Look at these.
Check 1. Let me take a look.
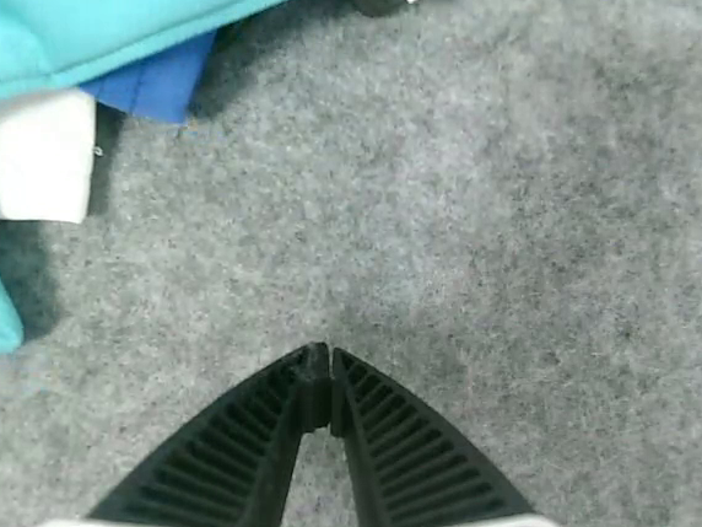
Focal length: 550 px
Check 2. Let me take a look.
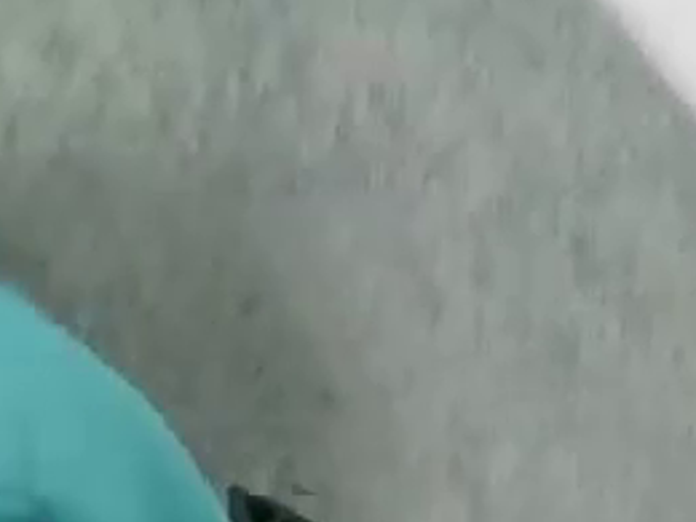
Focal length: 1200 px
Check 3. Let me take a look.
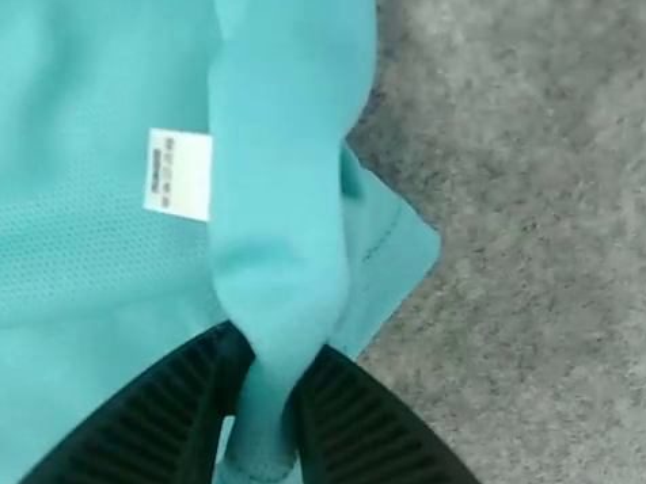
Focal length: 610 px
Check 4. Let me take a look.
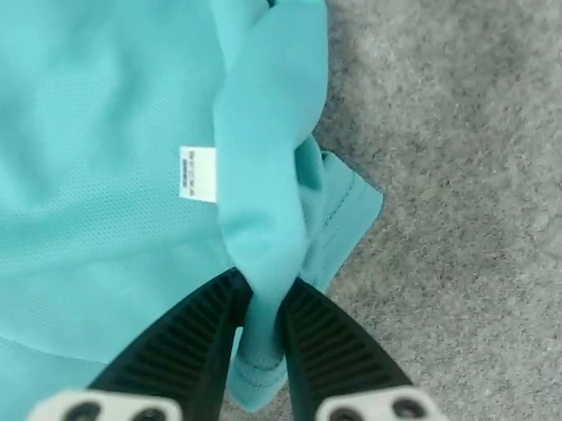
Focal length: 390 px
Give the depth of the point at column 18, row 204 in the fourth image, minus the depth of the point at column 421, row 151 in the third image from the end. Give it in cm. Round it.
-18

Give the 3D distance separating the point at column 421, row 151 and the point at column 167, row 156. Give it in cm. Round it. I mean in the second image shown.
8

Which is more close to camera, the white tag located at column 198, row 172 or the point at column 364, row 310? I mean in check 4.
white tag located at column 198, row 172

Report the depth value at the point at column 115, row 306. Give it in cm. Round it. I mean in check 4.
14

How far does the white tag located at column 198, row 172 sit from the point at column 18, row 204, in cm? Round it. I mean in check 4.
6

